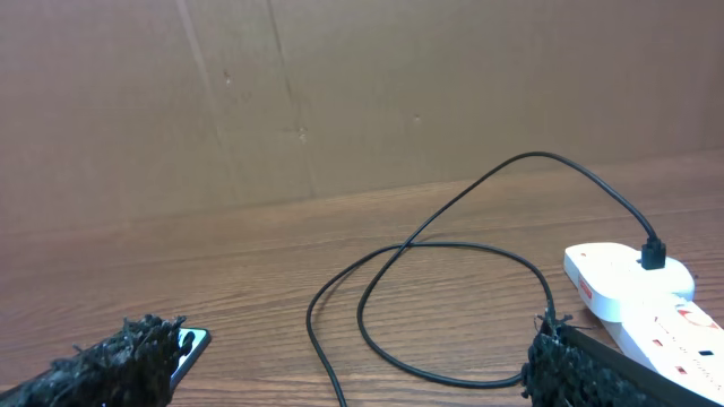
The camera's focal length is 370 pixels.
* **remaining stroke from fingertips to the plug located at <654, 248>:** 16.0 cm
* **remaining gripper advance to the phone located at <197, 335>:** 21.2 cm
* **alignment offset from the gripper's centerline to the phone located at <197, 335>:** Left by 16.7 cm, down by 21.0 cm
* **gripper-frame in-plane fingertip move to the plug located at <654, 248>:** Right by 21.7 cm, down by 7.1 cm
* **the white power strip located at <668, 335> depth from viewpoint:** 25.9 cm
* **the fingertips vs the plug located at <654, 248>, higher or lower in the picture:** Lower
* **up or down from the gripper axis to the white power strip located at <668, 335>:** Down
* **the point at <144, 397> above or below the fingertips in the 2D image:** Below
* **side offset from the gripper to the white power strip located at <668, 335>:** Right by 22.0 cm
